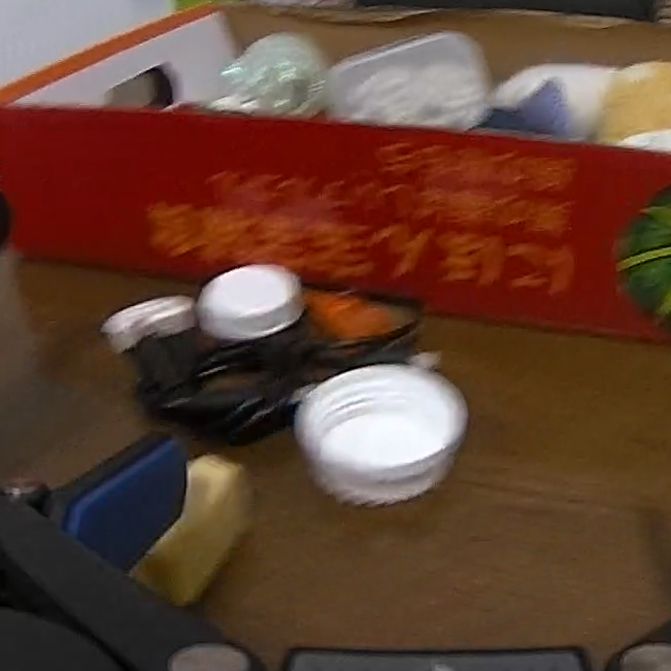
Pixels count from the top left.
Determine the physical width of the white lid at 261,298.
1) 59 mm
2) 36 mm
2
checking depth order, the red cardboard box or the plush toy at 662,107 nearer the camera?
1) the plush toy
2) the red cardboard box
2
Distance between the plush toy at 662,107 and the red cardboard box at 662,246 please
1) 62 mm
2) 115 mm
2
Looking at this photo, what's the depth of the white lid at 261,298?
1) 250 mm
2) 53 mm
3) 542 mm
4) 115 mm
1
